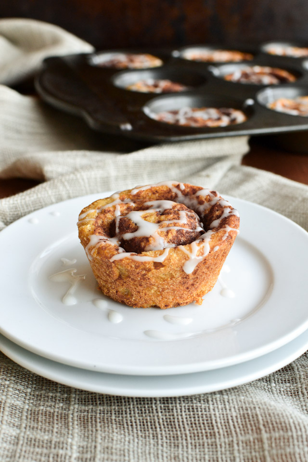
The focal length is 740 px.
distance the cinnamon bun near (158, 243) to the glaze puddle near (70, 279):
5 cm
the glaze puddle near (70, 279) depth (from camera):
35 cm
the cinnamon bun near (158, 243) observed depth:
33 cm
